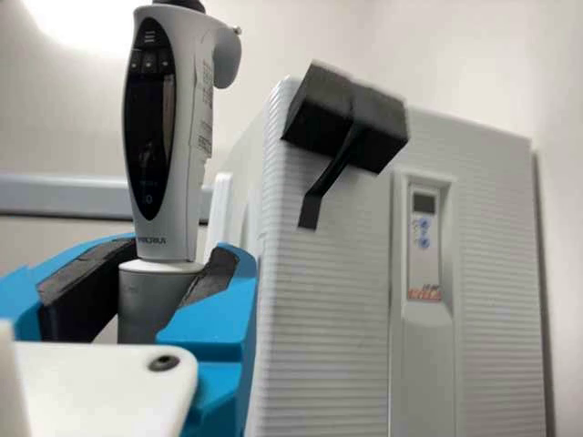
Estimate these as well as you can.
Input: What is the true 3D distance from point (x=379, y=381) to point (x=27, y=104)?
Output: 1157 millimeters.
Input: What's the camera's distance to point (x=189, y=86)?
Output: 114 millimeters.
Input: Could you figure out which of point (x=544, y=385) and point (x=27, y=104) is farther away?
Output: Point (x=27, y=104).
